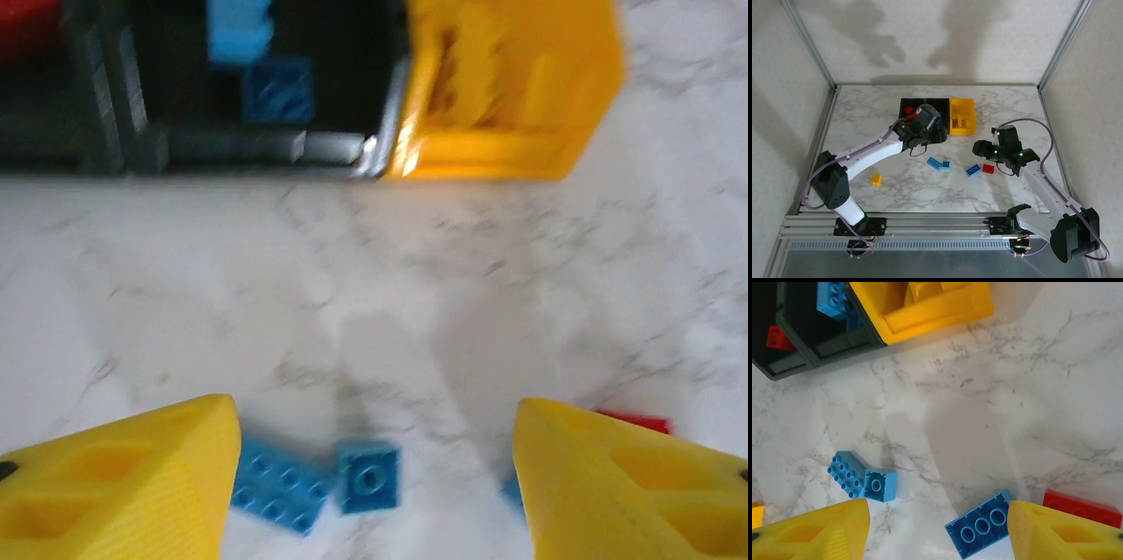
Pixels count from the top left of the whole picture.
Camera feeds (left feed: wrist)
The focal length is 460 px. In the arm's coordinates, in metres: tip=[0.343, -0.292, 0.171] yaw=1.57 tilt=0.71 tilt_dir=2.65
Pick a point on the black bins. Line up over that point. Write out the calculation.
Black bins: pixel (234, 147)
Going straight down, the gripper lands at: (267, 361)
Error right in the image ≈ -0.024 m
Error up in the image ≈ 0.098 m
Image right, in the arm's axes = (cos(yaw), sin(yaw)) = (cos(1.57), sin(1.57)) = (0.001, 1.000)
Image up, in the arm's axes = (-sin(yaw), cos(yaw)) = (-1.000, 0.001)
Move = error right × image right + error up × image up = -0.024 × (0.001, 1.000) + 0.098 × (-1.000, 0.001) = (-0.098, -0.024) m
Target = tip + move = (0.343, -0.292) + (-0.098, -0.024) = (0.245, -0.316) m
Distance to move = √((-0.098)² + (-0.024)²) = 0.101 m
Lined up to begin with (within 0.02 m)? 0.101 ≥ 0.02, so no
